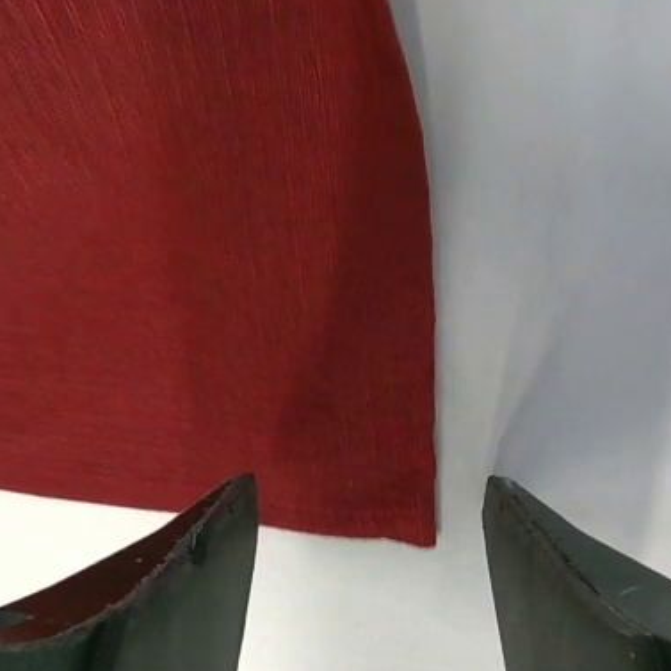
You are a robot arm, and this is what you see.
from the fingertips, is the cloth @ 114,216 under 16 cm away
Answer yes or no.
Yes
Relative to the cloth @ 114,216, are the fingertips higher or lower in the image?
Lower
